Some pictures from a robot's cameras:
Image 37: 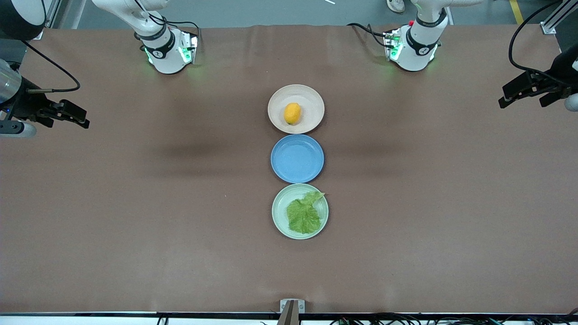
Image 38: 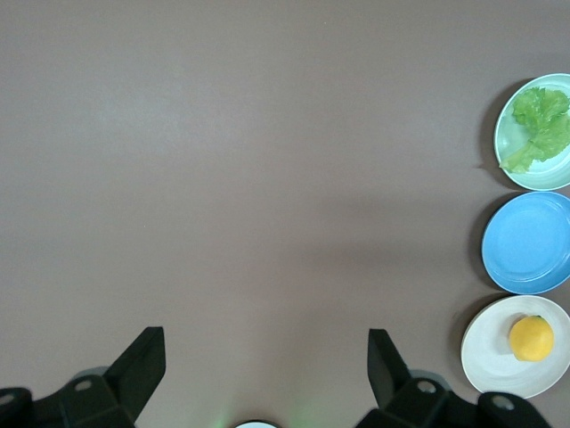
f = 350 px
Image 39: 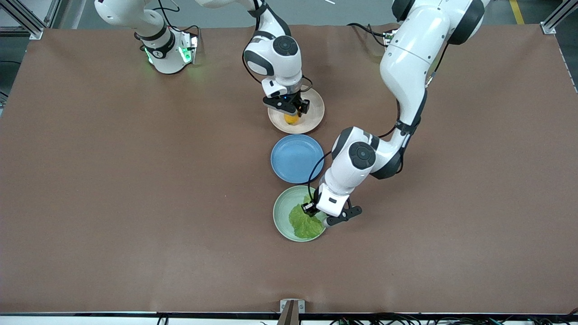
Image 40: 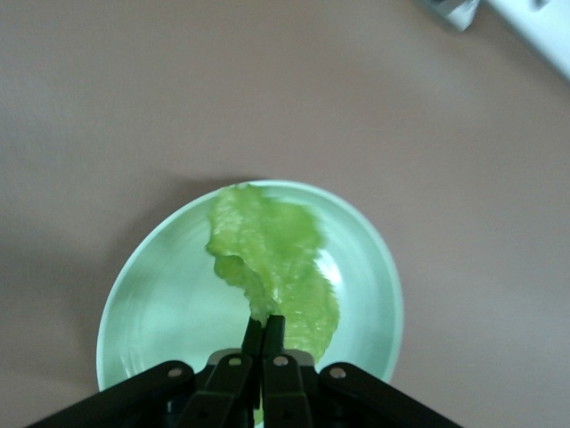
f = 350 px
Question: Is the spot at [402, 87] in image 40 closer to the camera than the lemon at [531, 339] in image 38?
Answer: Yes

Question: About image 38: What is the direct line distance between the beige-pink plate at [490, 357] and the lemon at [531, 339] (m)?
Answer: 0.089

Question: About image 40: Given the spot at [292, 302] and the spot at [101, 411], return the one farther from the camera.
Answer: spot at [292, 302]

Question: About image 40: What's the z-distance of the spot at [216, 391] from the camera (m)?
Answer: 0.095

